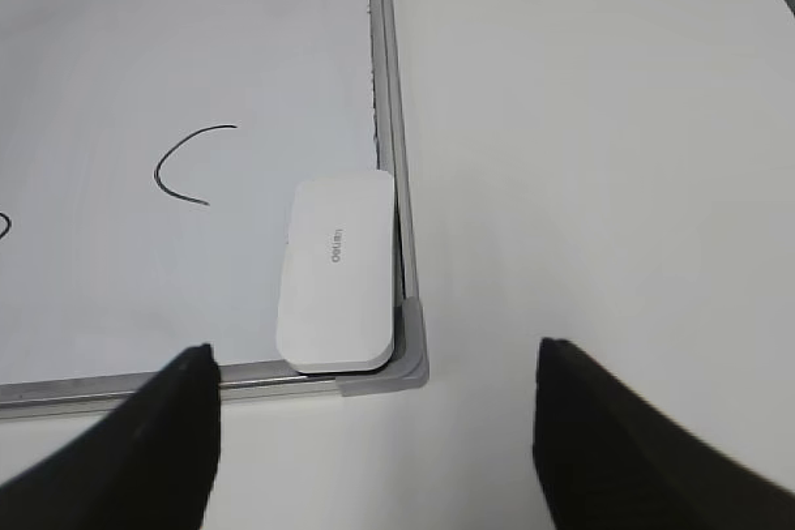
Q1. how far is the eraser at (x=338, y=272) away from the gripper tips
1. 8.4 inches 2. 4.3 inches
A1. 1. 8.4 inches

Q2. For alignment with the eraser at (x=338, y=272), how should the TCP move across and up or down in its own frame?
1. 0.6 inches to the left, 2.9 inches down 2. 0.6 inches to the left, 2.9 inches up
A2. 1. 0.6 inches to the left, 2.9 inches down

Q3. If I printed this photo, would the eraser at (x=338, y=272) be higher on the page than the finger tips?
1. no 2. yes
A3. 2. yes

